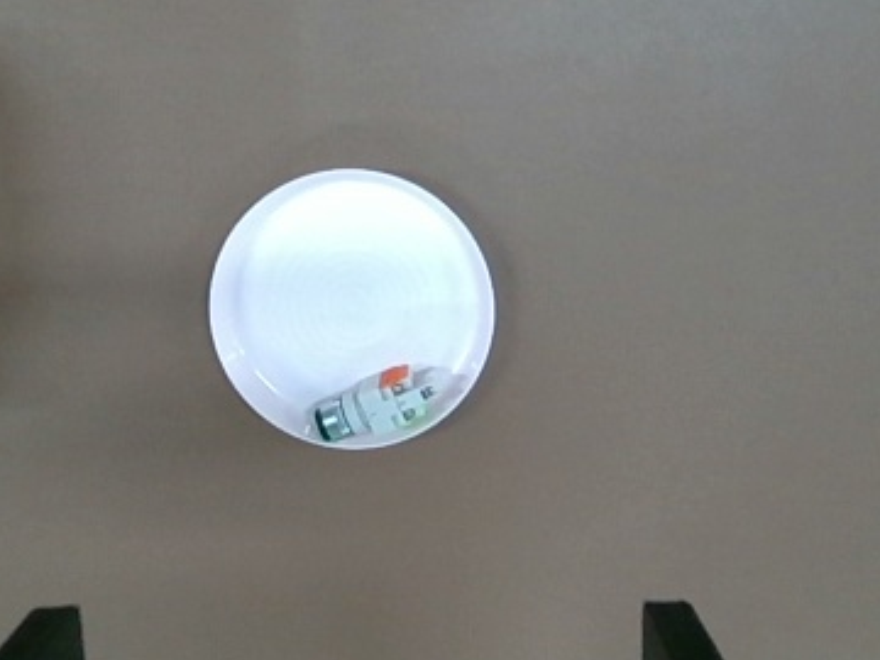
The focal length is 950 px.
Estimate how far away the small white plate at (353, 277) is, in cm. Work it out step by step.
Actual span ≈ 18.2 cm
Opposite edges: (211, 309), (492, 309)
Span in pixels = 492 − 211 = 281 px
Depth = focal length × actual span / span in pixels = 950 × 18.2 / 281 = 61.5 cm
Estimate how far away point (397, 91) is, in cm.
60.6
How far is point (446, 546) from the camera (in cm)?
65.5
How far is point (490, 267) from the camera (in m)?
0.62
